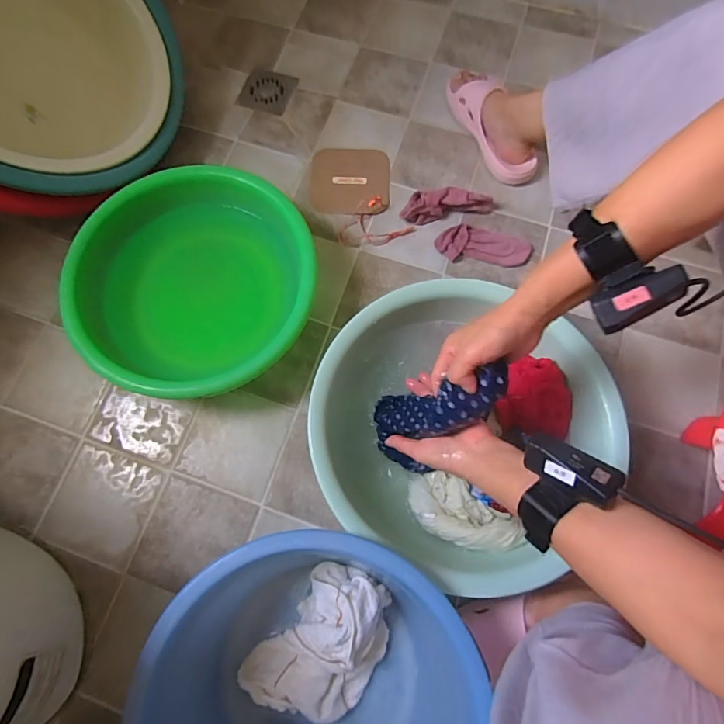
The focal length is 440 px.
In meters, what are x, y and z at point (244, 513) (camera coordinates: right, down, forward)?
(-0.177, 0.224, 0.648)

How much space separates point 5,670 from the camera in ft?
1.568

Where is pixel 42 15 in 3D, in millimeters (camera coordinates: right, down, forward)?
(-522, -564, 684)

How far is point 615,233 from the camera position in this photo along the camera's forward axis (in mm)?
377

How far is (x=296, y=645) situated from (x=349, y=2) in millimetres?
1197

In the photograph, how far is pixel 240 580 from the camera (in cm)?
55.5

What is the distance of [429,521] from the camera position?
585 millimetres

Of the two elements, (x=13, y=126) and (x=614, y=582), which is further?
(x=13, y=126)

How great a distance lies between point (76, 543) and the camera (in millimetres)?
626

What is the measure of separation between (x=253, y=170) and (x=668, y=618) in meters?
0.852

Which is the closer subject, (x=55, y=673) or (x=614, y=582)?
(x=614, y=582)

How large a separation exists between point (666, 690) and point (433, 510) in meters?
0.323

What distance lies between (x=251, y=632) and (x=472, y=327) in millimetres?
494

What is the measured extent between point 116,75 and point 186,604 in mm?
874

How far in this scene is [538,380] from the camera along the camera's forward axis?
62.4 centimetres

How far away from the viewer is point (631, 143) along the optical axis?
54.4 cm

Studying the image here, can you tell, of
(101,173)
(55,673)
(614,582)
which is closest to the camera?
(614,582)

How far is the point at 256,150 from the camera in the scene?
83.1cm

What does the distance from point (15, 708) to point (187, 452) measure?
336mm

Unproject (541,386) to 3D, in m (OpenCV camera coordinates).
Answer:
(0.236, 0.032, 0.602)

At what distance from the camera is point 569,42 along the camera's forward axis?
917mm

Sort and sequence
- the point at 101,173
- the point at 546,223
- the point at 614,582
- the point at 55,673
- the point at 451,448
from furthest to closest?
1. the point at 546,223
2. the point at 101,173
3. the point at 55,673
4. the point at 451,448
5. the point at 614,582
